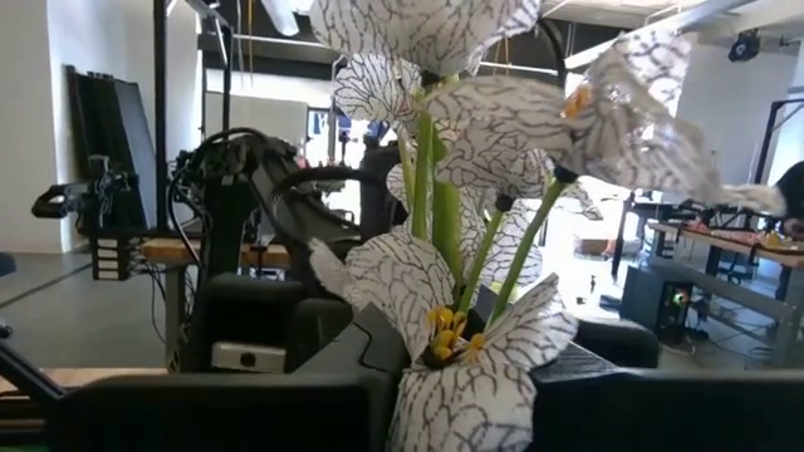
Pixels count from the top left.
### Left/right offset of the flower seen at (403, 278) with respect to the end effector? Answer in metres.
left: 0.010 meters

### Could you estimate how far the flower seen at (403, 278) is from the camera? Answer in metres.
0.090 meters

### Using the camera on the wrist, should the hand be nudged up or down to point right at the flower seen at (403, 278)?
up

